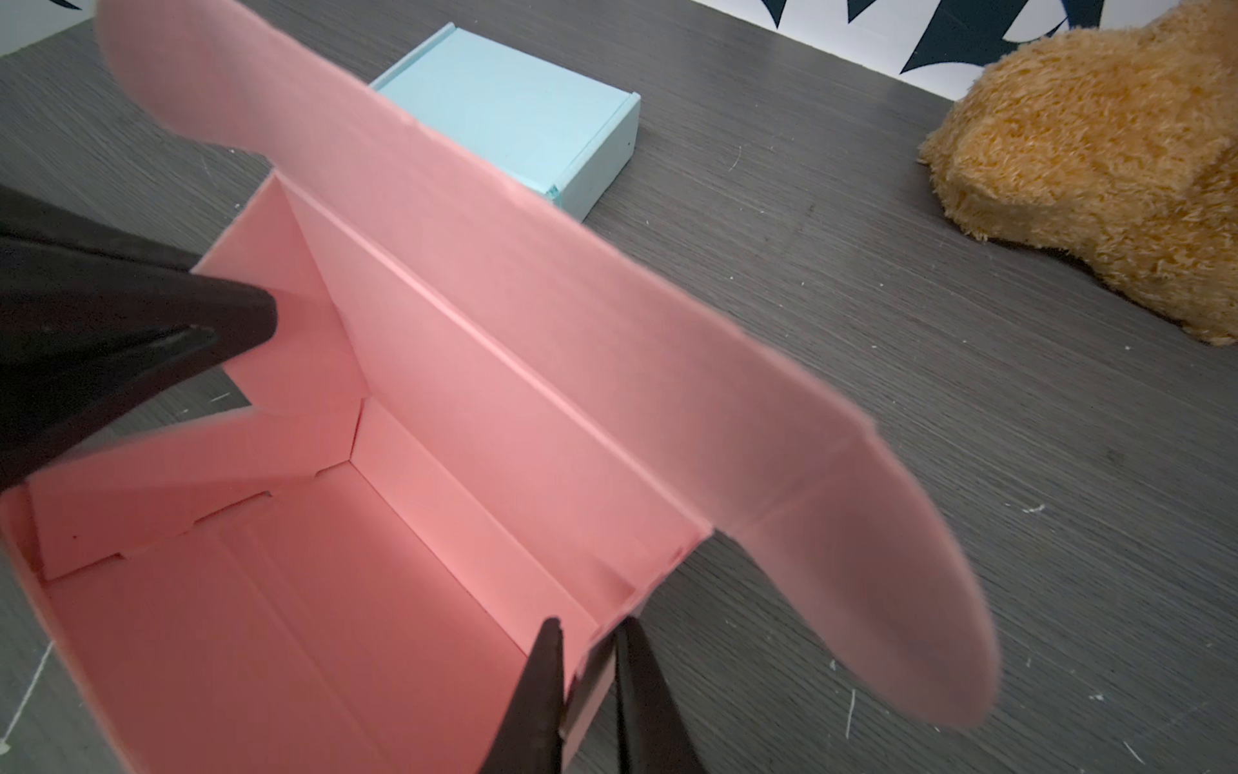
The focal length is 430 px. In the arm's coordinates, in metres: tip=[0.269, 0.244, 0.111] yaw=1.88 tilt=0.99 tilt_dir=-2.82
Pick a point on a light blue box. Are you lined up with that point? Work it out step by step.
Light blue box: at (535, 117)
Going straight down, the gripper lands at: (586, 637)
Offset right in the image ~ -0.033 m
Offset up in the image ~ 0.270 m
Image right, in the arm's axes = (cos(yaw), sin(yaw)) = (cos(1.88), sin(1.88)) = (-0.304, 0.953)
Image up, in the arm's axes = (-sin(yaw), cos(yaw)) = (-0.953, -0.304)
Move = offset right * image right + offset up * image up = -0.033 * (-0.304, 0.953) + 0.270 * (-0.953, -0.304) = (-0.247, -0.114) m
New position = tip + move = (0.269, 0.244) + (-0.247, -0.114) = (0.022, 0.130) m
Length of the move = sqrt((-0.247)**2 + (-0.114)**2) = 0.272 m
Lined up (within 0.02 m)? 0.272 >= 0.02, so no
